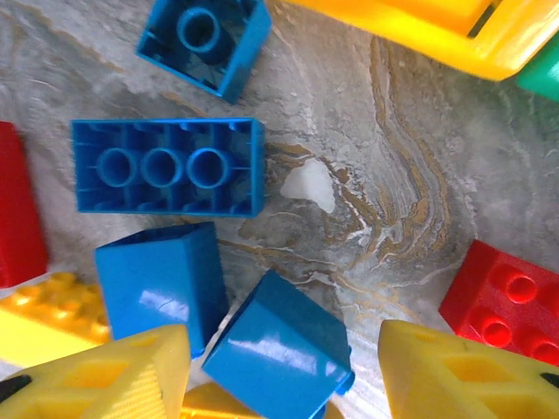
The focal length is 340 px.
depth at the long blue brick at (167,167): 12.1 cm
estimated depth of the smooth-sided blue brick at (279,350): 10.7 cm
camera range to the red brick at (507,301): 10.7 cm
